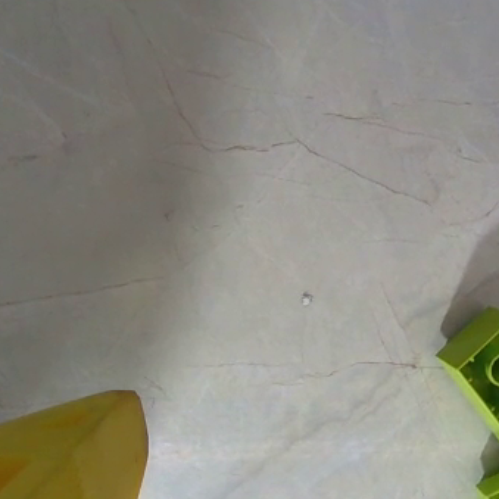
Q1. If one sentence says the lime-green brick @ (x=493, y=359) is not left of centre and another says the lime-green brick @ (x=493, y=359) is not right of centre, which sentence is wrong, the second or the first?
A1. The second.

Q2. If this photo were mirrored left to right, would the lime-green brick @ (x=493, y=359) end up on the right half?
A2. No.

